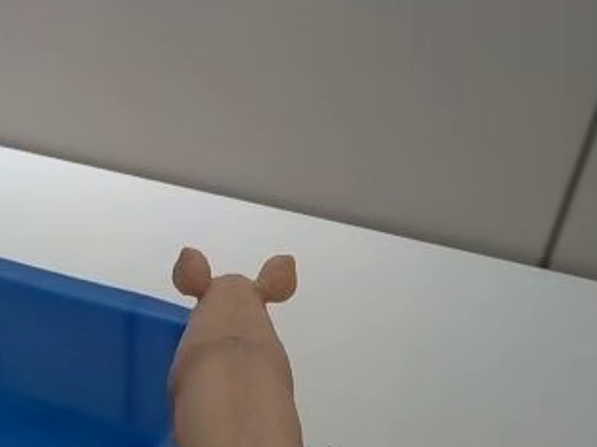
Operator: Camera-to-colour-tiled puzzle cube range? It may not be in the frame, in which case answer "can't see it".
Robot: can't see it
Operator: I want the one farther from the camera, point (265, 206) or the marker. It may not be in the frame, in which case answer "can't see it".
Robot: can't see it
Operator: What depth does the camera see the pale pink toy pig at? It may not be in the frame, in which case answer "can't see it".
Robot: It's 15.3 centimetres away.
